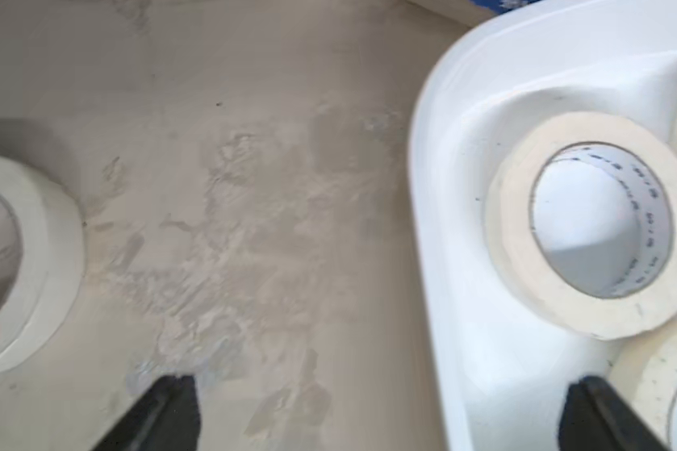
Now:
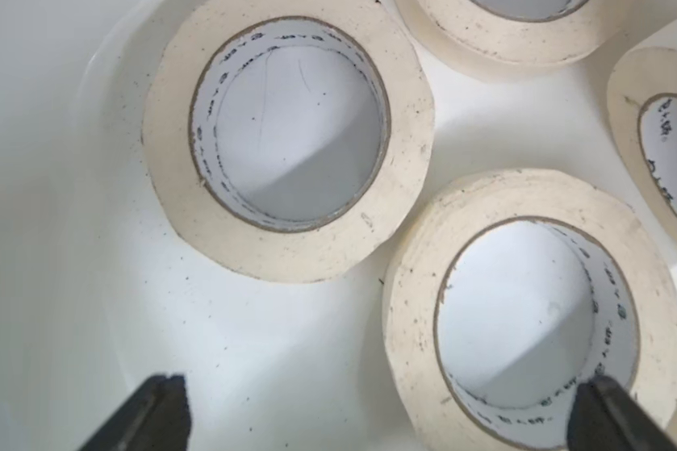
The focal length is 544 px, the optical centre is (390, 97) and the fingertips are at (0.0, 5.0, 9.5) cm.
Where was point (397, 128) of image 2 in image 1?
[676, 254]
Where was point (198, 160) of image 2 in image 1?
[533, 215]
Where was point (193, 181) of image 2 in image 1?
[524, 227]
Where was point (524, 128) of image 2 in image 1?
out of view
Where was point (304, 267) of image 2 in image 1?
[586, 321]
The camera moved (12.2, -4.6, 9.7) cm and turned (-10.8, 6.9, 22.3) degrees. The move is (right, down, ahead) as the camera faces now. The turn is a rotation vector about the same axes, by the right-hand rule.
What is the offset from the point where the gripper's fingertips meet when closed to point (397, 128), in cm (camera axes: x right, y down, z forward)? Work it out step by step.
In image 1: (676, 254)
Lens distortion: small
Corrected for the turn = (676, 254) rotated by (10.8, -6.9, -22.3) degrees = (610, 46)
Parallax in x = 610 - 397 = 213 px
Pixels from centre = 610 - 390 = 220 px
Depth = (focal length * move right - pixels from centre * move ahead) / parallax = (544 * 12.2 - 220 * 9.7) / 213 = (6636.8 - 2134) / 213 = 4502.8 / 213 = 21.1 cm
Right of the camera = (x - centre x) * depth / focal length = (397 - 390) * 21.1 / 544 = 0.3 cm
Down from the camera = (y - centre y) * depth / focal length = (128 - 97) * 21.1 / 544 = 1.2 cm
From the fingertips = (right, down, depth) - fingertips = (0.3, 1.2, 21.1) - (0.0, 5.0, 9.5) = (0.3, -3.8, 11.6) cm
Is that point where the fingertips would close? no
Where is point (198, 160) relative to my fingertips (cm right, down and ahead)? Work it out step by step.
In image 1: (533, 215)
Lens distortion: small
Corrected for the turn = (533, 215) rotated by (10.8, -6.9, -22.3) degrees = (478, 64)
Parallax in x = 478 - 198 = 280 px
Pixels from centre = 478 - 390 = 88 px
Depth = (focal length * move right - pixels from centre * move ahead) / parallax = (544 * 12.2 - 88 * 9.7) / 280 = (6636.8 - 853.6) / 280 = 5783.2 / 280 = 20.7 cm
Right of the camera ≈ -7.3 cm
Down from the camera ≈ 2.2 cm
From the fingertips = (right, down, depth) - fingertips = (-7.3, 2.2, 20.7) - (0.0, 5.0, 9.5) = (-7.3, -2.8, 11.2) cm
Is that point where the fingertips would close? no
